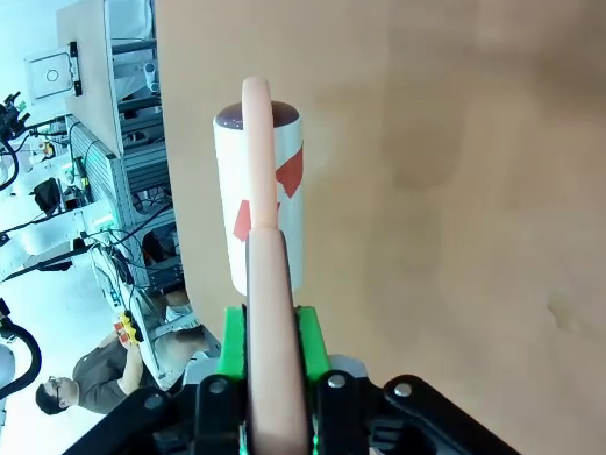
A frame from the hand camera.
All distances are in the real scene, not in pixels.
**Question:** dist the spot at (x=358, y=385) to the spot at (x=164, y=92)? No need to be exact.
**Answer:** 56 centimeters

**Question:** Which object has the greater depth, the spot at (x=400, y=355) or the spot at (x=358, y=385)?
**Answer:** the spot at (x=400, y=355)

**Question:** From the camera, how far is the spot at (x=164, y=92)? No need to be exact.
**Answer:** 57 centimeters

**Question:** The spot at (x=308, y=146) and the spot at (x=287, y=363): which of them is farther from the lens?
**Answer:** the spot at (x=308, y=146)

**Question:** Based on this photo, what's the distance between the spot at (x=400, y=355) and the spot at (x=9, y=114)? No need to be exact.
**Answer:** 167 centimeters

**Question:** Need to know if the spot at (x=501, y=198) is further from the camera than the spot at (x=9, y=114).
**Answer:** nope

